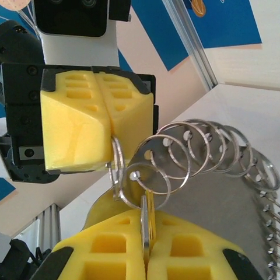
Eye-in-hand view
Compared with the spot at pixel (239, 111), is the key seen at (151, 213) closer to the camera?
yes
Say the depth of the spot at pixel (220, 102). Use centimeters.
72.0 cm
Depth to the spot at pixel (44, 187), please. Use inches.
30.5 in
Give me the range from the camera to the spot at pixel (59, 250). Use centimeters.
6.3 cm
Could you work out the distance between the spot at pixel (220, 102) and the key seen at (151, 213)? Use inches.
27.9 in
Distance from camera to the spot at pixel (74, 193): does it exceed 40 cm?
yes
